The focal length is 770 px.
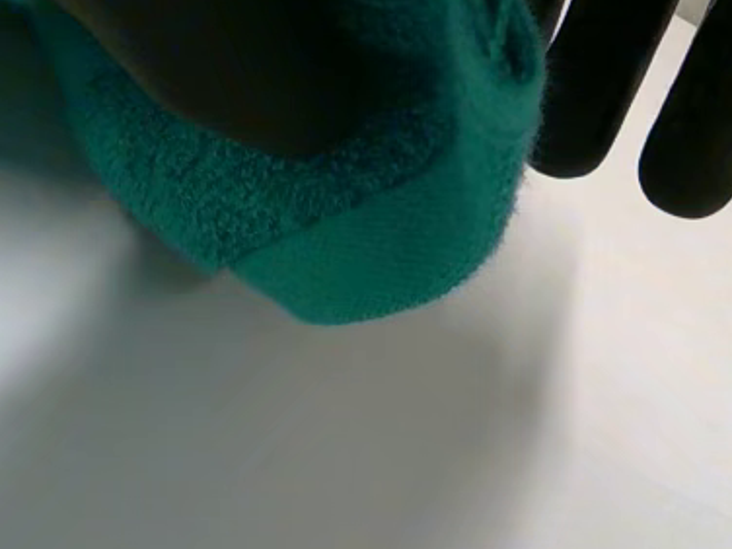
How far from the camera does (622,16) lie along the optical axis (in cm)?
13.0

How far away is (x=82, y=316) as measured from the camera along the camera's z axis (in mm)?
157

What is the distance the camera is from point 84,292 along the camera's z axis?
6.33 inches

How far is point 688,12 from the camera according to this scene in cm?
61.5
